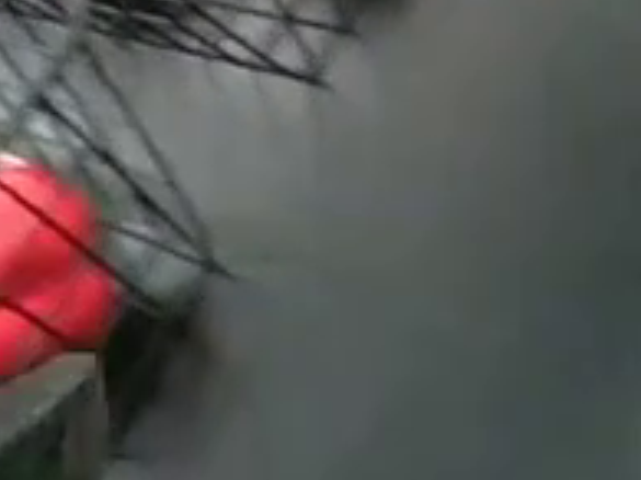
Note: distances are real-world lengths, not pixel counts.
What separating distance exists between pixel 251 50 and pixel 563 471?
0.212 m

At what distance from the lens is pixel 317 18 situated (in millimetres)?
433

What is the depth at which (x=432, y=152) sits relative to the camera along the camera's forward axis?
0.373 m

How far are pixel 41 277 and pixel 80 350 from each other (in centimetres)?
3.4

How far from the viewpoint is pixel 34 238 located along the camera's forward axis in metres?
0.360

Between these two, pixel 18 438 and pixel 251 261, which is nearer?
pixel 18 438

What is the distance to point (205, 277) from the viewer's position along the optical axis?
0.391 meters

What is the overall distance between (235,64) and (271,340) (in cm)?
13.0

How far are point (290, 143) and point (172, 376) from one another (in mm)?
98

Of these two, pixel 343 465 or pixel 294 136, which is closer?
pixel 343 465

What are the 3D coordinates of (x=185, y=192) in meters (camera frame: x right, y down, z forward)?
(-0.051, -0.019, 0.416)

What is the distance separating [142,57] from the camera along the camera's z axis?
469 millimetres

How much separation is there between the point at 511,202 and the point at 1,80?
27.0 centimetres

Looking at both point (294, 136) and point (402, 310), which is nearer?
point (402, 310)

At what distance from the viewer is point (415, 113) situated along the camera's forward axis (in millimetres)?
385

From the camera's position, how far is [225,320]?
14.87 inches

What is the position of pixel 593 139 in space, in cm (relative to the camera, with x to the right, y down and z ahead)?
(9.0, -3.3, 34.5)

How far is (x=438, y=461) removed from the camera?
0.315 meters

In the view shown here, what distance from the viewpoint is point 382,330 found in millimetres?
346

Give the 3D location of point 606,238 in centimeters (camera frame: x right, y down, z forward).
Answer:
(8.9, -0.1, 32.5)

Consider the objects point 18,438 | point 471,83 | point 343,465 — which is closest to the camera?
point 18,438

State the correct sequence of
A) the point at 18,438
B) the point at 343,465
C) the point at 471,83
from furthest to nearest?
1. the point at 471,83
2. the point at 343,465
3. the point at 18,438

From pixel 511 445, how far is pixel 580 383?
0.089 feet
